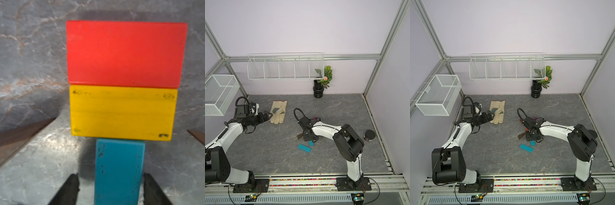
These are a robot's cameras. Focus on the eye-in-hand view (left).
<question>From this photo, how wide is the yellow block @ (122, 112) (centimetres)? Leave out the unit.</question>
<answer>2.8</answer>
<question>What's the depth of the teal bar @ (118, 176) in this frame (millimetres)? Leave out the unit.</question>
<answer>84</answer>
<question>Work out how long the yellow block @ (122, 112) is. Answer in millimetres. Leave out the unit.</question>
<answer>58</answer>
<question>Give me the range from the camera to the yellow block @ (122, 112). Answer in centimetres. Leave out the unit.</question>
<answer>7.6</answer>
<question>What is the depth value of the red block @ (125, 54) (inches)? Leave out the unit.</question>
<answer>2.8</answer>
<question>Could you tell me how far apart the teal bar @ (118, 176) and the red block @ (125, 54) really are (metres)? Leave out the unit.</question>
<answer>0.068</answer>
